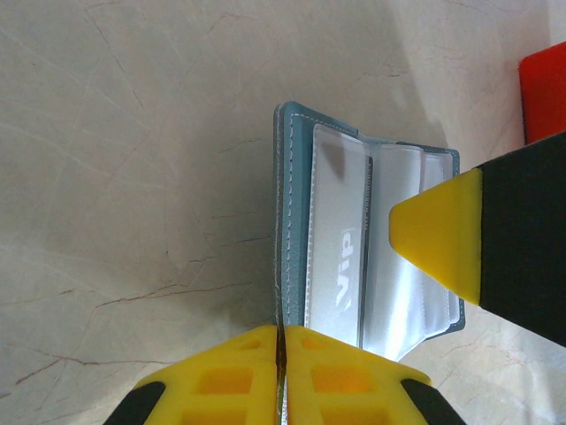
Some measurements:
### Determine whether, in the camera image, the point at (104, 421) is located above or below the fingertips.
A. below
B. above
A. below

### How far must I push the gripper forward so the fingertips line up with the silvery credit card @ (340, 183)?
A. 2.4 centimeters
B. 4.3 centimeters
B. 4.3 centimeters

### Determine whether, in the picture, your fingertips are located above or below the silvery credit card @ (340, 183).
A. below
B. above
A. below

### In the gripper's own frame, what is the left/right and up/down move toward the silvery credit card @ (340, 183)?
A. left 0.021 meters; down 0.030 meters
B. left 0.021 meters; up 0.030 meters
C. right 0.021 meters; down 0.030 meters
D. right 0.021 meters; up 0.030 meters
D. right 0.021 meters; up 0.030 meters

